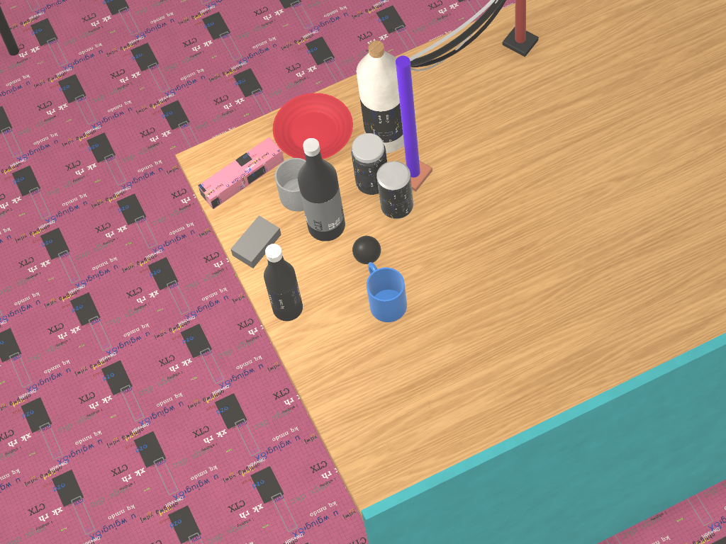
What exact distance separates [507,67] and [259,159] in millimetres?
561

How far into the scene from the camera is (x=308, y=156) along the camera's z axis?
3227mm

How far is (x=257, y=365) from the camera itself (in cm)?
405.9

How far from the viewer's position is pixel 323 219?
3385 millimetres

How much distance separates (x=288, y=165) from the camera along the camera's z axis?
348.0cm

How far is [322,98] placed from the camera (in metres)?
3.601

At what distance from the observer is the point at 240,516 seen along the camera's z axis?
388.6 centimetres

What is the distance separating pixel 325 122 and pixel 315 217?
11.58 inches

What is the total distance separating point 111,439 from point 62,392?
6.93 inches

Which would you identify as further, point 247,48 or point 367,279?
point 247,48

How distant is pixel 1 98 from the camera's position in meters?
4.476

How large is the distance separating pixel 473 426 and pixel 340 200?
516mm

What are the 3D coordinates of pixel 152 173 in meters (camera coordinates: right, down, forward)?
(-0.526, -0.248, 4.333)

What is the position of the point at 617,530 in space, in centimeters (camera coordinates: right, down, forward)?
(55.5, 56.4, 377.7)

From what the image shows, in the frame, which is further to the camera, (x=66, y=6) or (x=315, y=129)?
(x=66, y=6)

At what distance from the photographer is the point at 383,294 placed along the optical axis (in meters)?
3.390

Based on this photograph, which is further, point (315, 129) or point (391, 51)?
point (391, 51)
